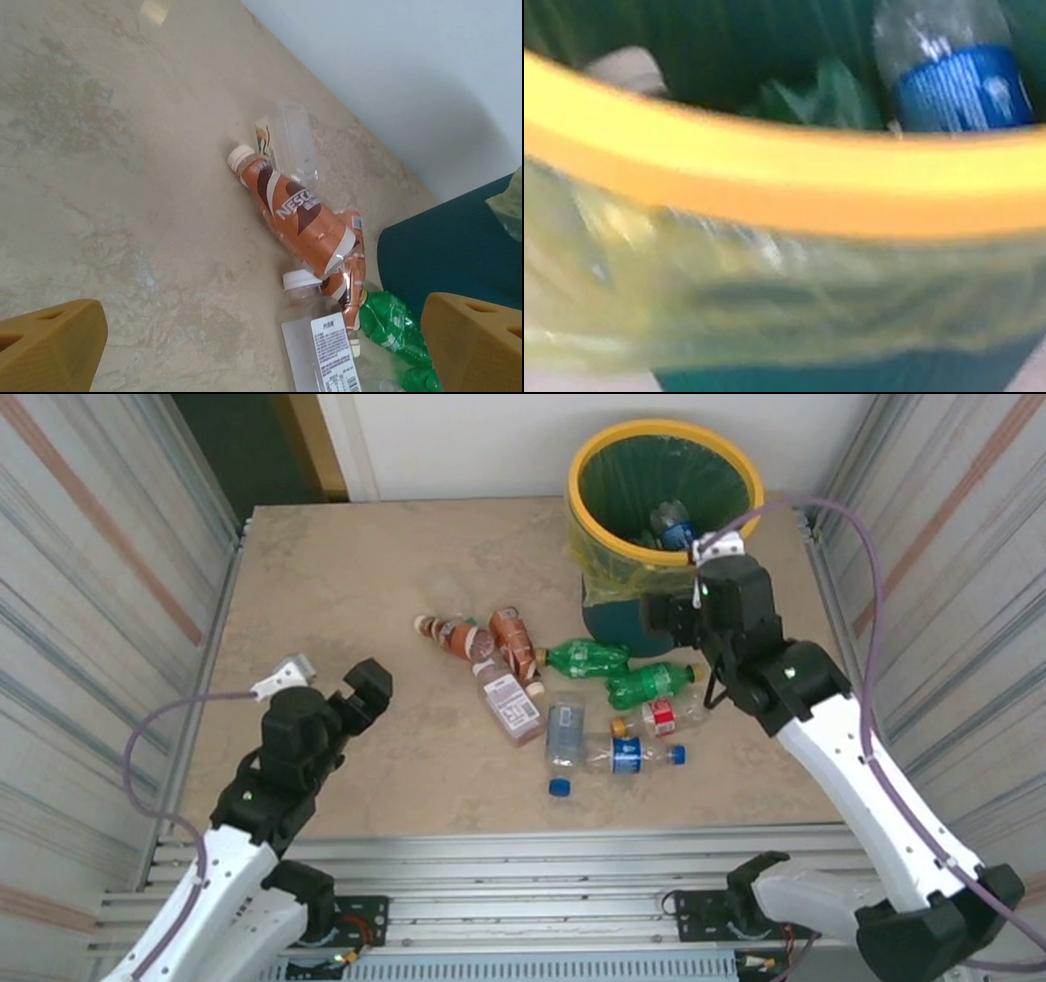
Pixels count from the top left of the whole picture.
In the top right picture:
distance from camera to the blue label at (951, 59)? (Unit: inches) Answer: 12.6
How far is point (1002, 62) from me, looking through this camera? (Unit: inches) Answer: 12.6
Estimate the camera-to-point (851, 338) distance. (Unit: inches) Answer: 7.5
